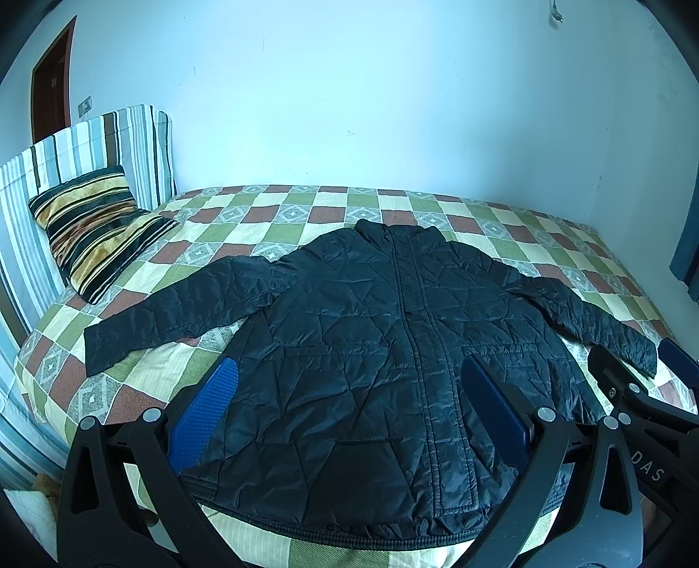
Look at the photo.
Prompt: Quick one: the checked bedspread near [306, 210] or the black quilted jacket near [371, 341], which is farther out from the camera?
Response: The checked bedspread.

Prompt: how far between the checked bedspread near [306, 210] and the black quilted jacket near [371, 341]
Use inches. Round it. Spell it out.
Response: Twenty-one inches.

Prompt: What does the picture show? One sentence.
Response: A dark quilted jacket is spread out on a bed, with two black gripper jaws with blue pads in the foreground.

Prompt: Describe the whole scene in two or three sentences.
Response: A dark, long-sleeved quilted jacket lies spread out on a bed with a checked cover in green, brown and cream. A cushion leans against blue and white striped fabric on the left, and a plain pale wall is behind the bed. Black gripper parts with blue pads fill the lower foreground, and part of a dark brown door or frame shows at the upper left.

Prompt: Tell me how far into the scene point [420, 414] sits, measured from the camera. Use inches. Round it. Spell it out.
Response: Ten inches.

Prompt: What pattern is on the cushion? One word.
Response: Striped

